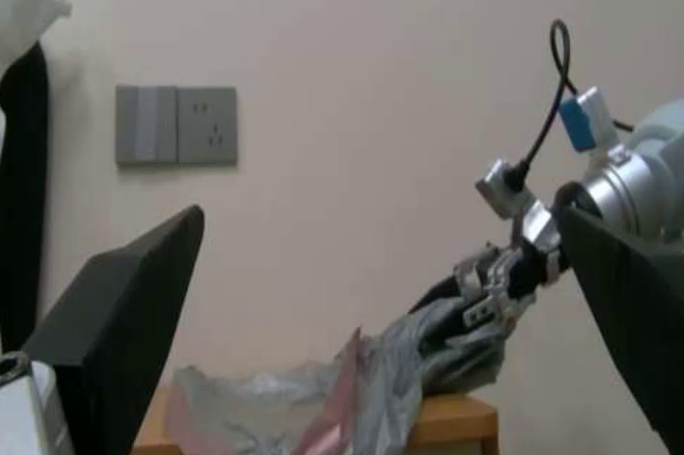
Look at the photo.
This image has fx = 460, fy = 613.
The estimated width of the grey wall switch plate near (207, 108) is nine centimetres.
